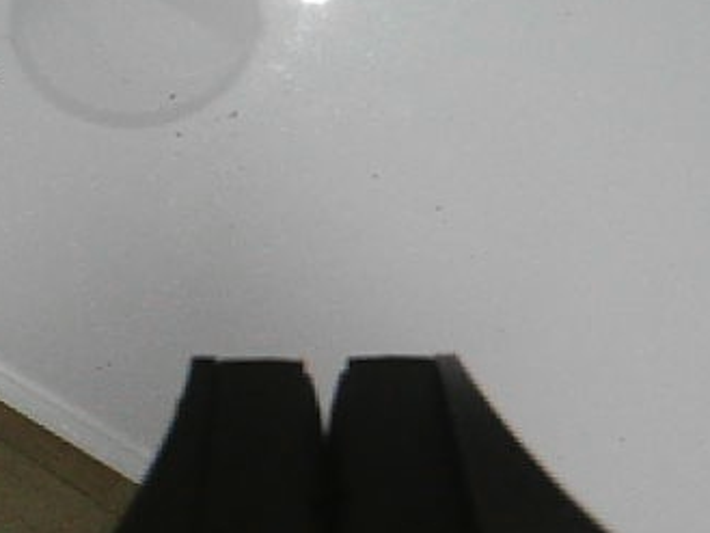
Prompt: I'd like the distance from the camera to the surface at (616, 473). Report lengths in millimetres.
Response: 353mm.

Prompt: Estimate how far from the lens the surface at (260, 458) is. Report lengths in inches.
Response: 3.9in.

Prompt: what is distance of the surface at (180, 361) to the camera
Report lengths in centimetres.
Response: 35.1cm.

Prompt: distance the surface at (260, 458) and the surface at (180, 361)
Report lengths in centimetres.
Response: 25.7cm.

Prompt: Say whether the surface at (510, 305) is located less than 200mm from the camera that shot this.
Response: No.

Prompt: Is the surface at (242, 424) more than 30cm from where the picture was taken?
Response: No.

